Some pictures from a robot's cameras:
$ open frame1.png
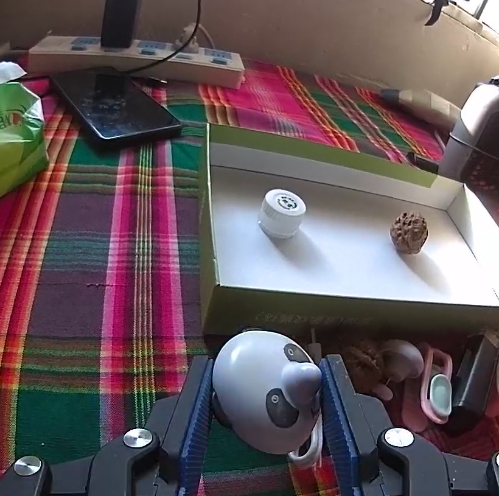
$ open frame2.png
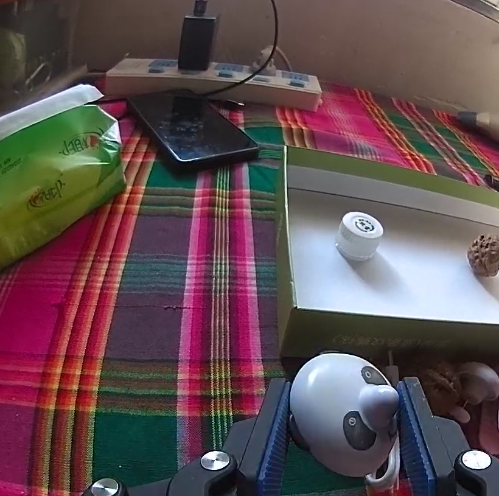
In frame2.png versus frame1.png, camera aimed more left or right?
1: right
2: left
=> 2
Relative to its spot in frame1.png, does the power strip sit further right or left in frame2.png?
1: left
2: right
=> 2
